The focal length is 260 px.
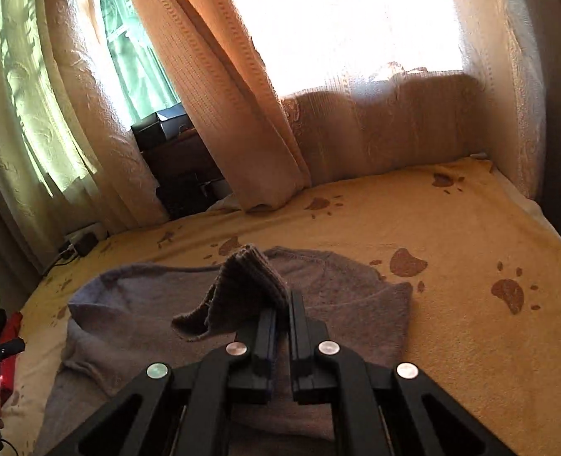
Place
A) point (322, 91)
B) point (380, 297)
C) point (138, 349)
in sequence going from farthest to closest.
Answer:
point (322, 91), point (138, 349), point (380, 297)

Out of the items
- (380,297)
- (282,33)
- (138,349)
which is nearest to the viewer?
(380,297)

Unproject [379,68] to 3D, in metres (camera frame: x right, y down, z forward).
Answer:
(0.148, -0.241, 0.309)

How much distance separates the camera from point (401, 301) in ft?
0.61

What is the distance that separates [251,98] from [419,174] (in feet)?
0.96

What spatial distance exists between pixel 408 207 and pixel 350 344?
22.1 cm

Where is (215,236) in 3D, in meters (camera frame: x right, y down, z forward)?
(-0.105, 0.014, 0.407)

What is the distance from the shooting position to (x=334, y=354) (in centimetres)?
7.2

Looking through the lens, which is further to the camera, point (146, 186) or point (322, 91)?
point (146, 186)

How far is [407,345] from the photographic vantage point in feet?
0.56

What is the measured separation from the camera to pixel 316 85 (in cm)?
34.6

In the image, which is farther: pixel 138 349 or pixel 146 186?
pixel 146 186

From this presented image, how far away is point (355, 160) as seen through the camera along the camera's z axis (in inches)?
16.07

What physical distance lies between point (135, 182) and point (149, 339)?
320 millimetres

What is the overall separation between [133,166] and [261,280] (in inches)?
17.45

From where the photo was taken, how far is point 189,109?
0.34 meters

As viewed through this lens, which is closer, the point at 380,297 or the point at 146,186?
the point at 380,297

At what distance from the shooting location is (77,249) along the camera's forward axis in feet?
1.81

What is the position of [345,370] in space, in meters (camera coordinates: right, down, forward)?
(0.019, 0.041, 0.064)

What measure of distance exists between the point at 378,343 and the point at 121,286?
1.215 ft

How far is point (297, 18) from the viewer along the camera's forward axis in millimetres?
277

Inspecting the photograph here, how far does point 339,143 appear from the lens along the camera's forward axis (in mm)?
396

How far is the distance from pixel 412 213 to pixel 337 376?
296 millimetres
